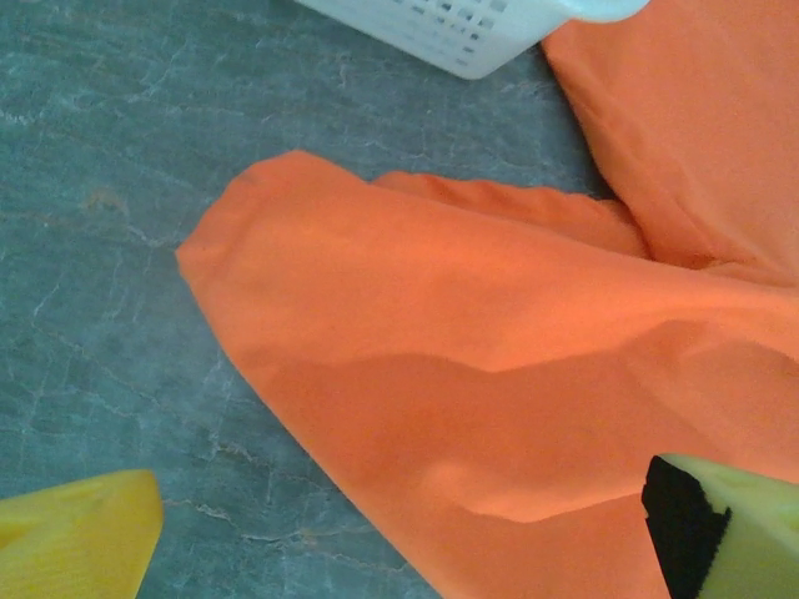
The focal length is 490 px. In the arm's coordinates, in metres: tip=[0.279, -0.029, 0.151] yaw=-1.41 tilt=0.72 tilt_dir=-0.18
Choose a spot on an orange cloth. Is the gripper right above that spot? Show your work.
Orange cloth: pixel (483, 350)
Spot straight below the gripper: (320, 443)
Offset right in the image ≈ 0.073 m
Offset up in the image ≈ 0.041 m
Image right, in the arm's axes = (cos(yaw), sin(yaw)) = (cos(-1.41), sin(-1.41)) = (0.160, -0.987)
Image up, in the arm's axes = (-sin(yaw), cos(yaw)) = (0.987, 0.160)
Move = offset right * image right + offset up * image up = 0.073 * (0.160, -0.987) + 0.041 * (0.987, 0.160) = (0.052, -0.065) m
Target = tip + move = (0.279, -0.029) + (0.052, -0.065) = (0.331, -0.094) m
Length of the move = sqrt(0.052^2 + (-0.065)^2) = 0.083 m
Lined up (within 0.02 m)? 0.083 >= 0.02, so no
